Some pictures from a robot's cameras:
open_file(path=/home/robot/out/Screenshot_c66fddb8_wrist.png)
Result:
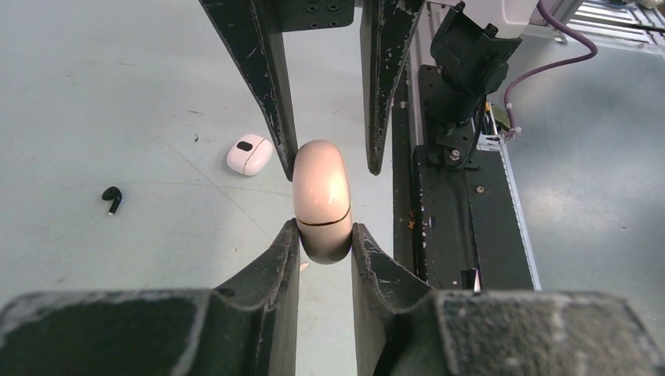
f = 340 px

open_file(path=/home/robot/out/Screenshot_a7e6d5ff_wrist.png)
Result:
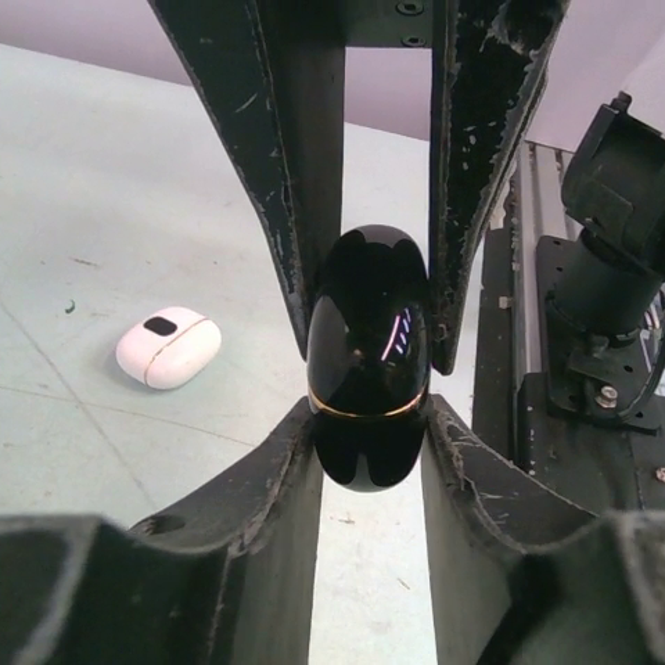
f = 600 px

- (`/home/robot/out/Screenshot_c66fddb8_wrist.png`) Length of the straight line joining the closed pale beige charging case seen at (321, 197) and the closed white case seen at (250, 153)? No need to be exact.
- The segment joining the closed pale beige charging case seen at (321, 197) and the closed white case seen at (250, 153) has a length of 284 millimeters.
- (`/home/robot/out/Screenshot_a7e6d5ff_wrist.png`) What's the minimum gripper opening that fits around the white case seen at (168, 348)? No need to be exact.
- The width of the white case seen at (168, 348) is 52 millimeters.
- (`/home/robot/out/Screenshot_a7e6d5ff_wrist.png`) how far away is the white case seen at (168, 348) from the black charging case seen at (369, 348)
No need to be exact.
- The black charging case seen at (369, 348) and the white case seen at (168, 348) sit about 238 millimeters from each other.
